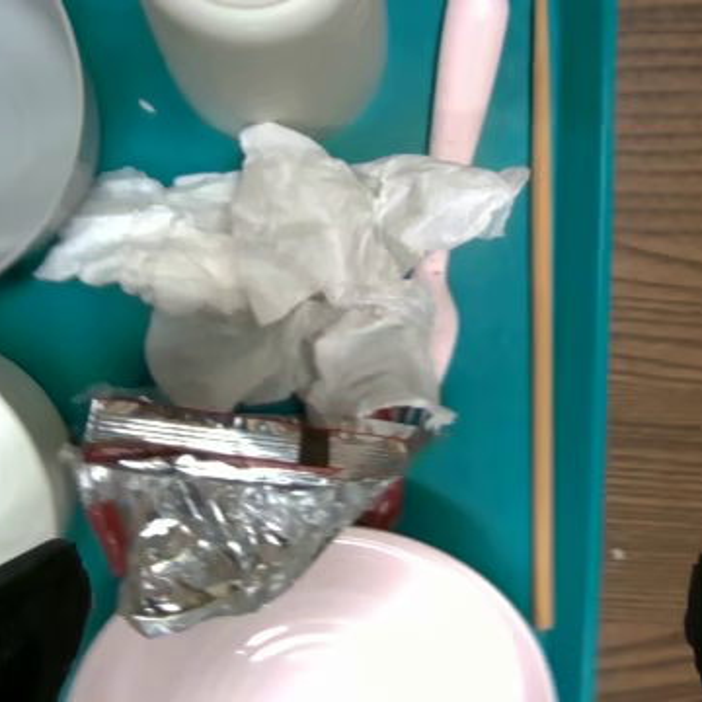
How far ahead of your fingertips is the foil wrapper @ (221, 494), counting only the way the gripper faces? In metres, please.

about 0.080 metres

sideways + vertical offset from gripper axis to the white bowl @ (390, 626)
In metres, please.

right 0.001 metres, then down 0.136 metres

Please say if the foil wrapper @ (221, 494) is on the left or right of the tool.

left

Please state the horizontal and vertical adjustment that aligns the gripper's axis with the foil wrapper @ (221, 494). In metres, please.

left 0.050 metres, then down 0.049 metres

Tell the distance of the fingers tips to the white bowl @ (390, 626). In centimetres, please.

about 17.2 centimetres

